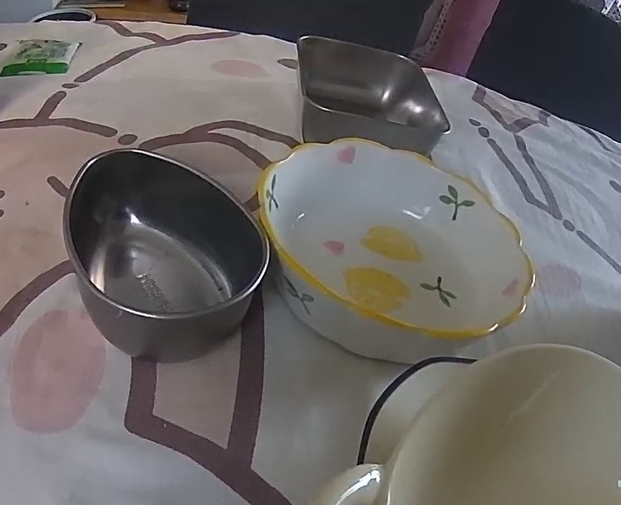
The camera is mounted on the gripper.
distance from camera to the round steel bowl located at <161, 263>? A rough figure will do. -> 28 centimeters.
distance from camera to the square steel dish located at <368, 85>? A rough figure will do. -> 47 centimeters.
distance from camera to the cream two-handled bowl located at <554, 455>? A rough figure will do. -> 19 centimeters.
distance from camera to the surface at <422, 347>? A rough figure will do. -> 25 centimeters.
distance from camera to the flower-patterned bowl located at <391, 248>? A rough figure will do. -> 32 centimeters.
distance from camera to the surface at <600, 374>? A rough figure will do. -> 20 centimeters.
